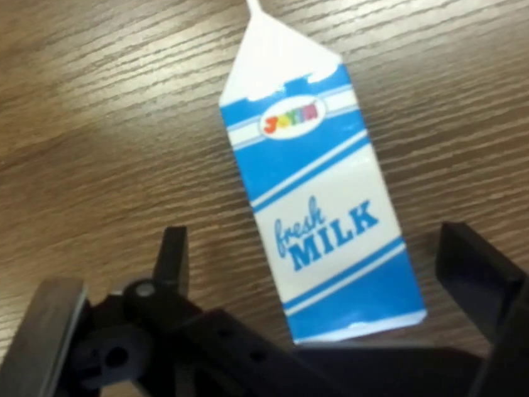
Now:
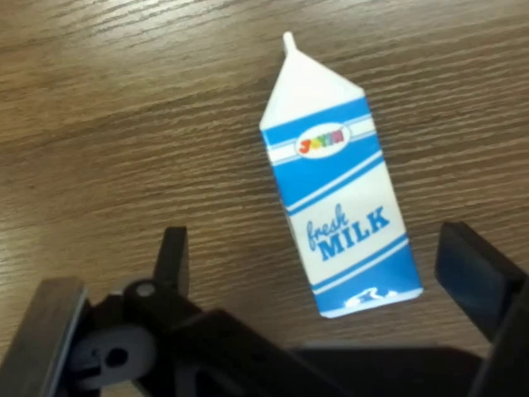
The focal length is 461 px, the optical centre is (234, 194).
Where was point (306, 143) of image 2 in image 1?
[272, 121]
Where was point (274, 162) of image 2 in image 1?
[234, 146]
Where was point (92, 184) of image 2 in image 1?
[46, 214]
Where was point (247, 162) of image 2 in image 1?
[219, 172]
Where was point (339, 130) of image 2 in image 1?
[312, 105]
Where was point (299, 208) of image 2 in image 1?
[264, 203]
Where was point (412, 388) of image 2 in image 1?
on the gripper
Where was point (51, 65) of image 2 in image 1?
out of view
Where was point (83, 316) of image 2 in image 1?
on the gripper
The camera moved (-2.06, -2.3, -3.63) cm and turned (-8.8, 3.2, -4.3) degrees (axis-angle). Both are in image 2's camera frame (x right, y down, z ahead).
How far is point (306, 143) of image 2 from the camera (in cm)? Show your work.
In image 1: (272, 121)
Lens distortion: small
Corrected for the turn = (272, 121) rotated by (8.8, -3.2, 4.3) degrees = (255, 49)
Shift in y = 49 - 143 = -94 px
Pixels from centre = 49 - 194 = -145 px
Depth = (focal length * move down - pixels from centre * move ahead) / shift = (461 * (-2.3) - (-145) * (-3.63)) / (-94) = (-1060.3 - 526.35) / (-94) = -1586.65 / (-94) = 16.9 cm
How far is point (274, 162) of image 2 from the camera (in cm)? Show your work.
In image 1: (234, 146)
Lens distortion: small
Corrected for the turn = (234, 146) rotated by (8.8, -3.2, 4.3) degrees = (214, 72)
Shift in y = 72 - 162 = -90 px
Pixels from centre = 72 - 194 = -122 px
Depth = (focal length * move down - pixels from centre * move ahead) / shift = (461 * (-2.3) - (-122) * (-3.63)) / (-90) = (-1060.3 - 442.86) / (-90) = -1503.16 / (-90) = 16.7 cm
